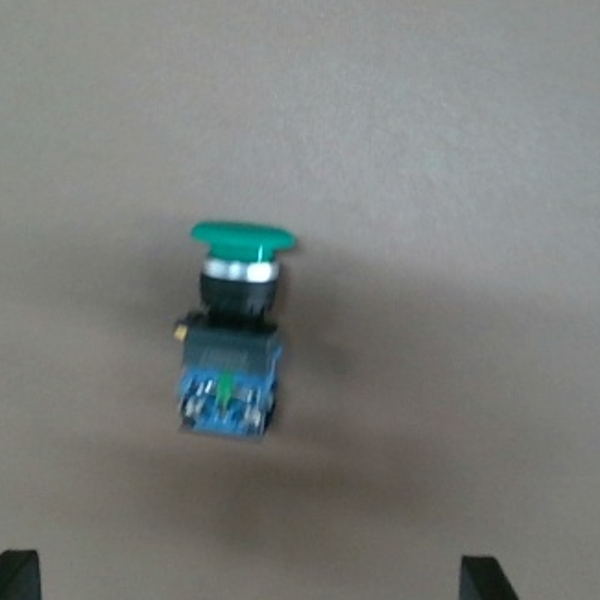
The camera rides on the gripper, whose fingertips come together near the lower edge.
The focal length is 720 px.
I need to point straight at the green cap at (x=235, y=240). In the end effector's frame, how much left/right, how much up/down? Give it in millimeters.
Aligning the claw with the green cap at (x=235, y=240) in the gripper's frame takes 13 millimeters to the left and 74 millimeters up.

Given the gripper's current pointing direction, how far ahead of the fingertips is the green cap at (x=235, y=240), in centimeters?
The green cap at (x=235, y=240) lies ahead of the gripper tips, along the gripper axis, by 10.3 centimeters.

